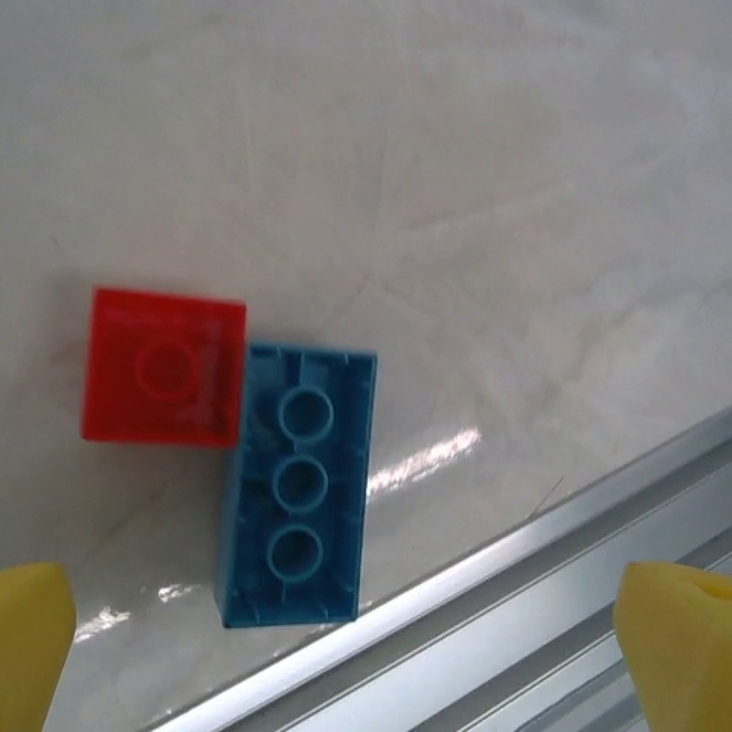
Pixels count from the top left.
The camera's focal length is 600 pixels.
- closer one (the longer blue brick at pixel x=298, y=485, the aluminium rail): longer blue brick
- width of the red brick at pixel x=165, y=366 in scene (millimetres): 32
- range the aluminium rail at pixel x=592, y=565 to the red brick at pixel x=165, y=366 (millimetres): 148
